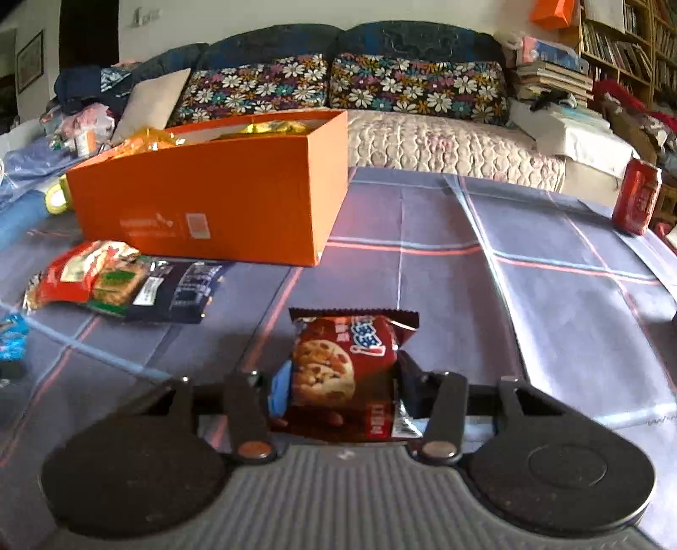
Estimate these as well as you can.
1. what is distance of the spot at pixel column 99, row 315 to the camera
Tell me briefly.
193mm, roughly.
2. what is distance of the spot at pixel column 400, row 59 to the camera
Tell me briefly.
1093mm, roughly.
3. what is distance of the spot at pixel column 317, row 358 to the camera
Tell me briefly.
125mm, roughly.
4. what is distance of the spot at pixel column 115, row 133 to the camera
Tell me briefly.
1142mm, roughly.
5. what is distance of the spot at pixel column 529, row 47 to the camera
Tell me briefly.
890mm, roughly.
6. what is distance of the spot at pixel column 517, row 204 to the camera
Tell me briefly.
359mm, roughly.
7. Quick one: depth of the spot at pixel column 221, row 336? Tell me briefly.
182mm, roughly.
